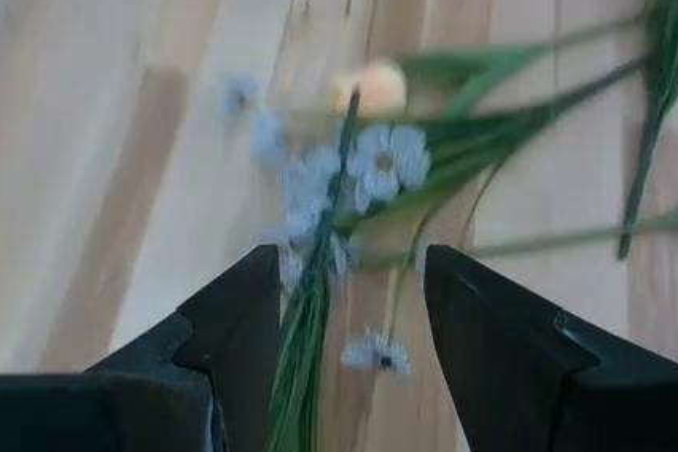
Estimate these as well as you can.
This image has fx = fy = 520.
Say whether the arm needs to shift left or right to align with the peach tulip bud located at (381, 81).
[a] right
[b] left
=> [a]
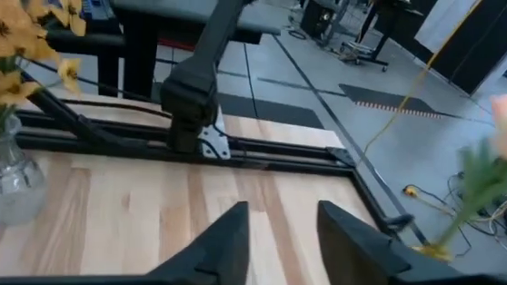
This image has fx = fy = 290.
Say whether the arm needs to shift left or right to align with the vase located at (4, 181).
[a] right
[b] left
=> [b]
